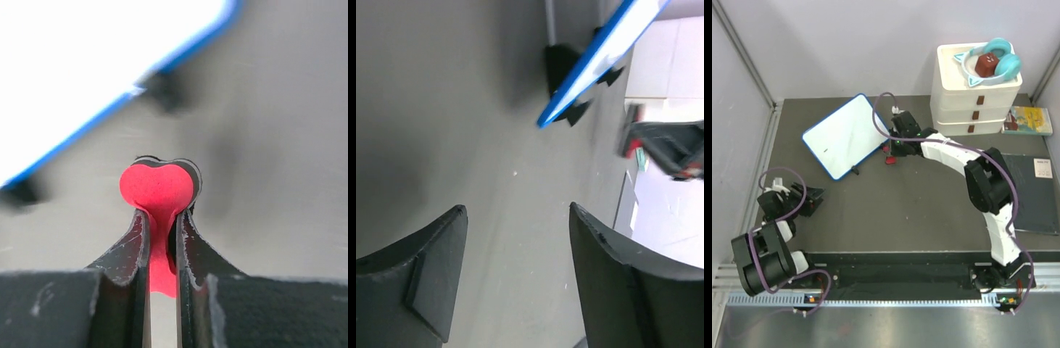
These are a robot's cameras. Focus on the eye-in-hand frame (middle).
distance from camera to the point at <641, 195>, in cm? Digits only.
97.6
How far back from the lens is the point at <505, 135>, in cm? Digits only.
21.2
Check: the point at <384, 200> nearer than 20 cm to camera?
yes
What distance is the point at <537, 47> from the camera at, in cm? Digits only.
23.5
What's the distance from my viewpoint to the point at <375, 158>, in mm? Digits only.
120
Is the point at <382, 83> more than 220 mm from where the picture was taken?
no
